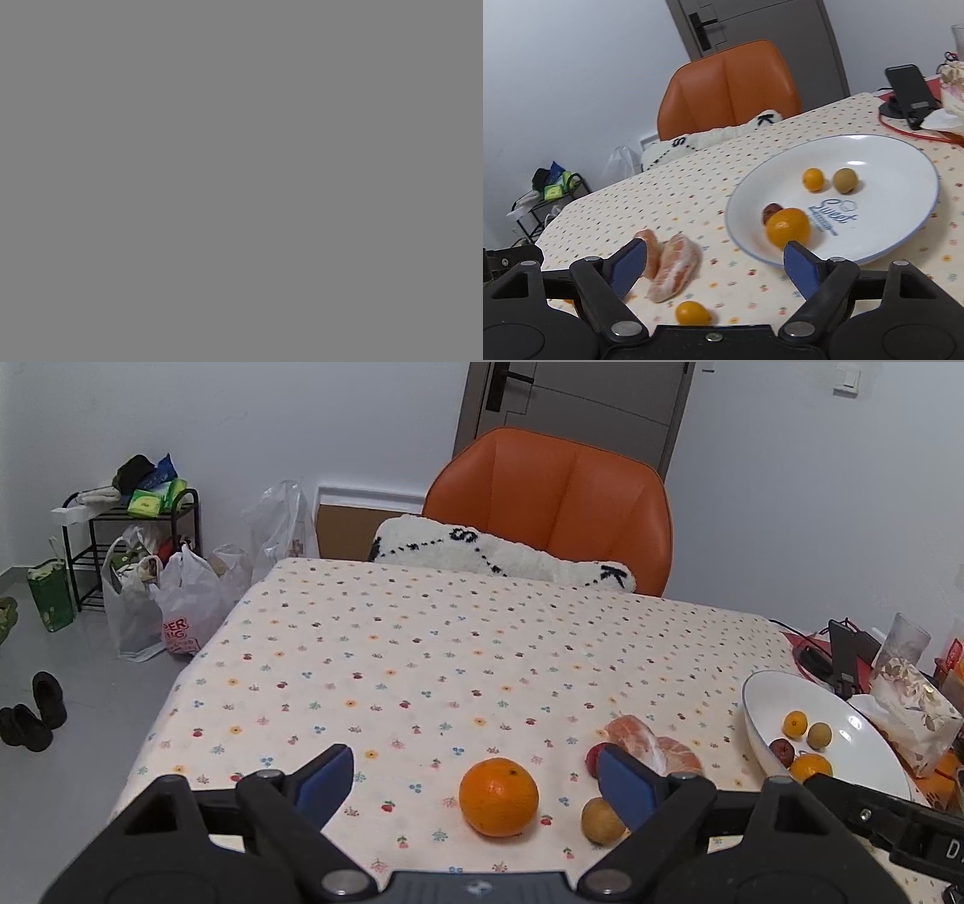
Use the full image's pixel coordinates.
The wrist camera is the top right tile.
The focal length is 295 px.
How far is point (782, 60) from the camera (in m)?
0.72
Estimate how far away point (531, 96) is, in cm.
168.6
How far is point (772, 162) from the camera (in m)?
0.34
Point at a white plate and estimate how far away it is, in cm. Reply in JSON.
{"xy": [887, 166], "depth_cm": 27.4}
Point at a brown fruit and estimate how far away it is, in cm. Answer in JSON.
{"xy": [845, 180], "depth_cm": 28.1}
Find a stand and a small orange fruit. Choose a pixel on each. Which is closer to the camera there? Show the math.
Stand: at (910, 93), depth ≈ 35.9 cm
Small orange fruit: at (813, 178), depth ≈ 30.2 cm
Depths: 30.2 < 35.9
Closer: small orange fruit
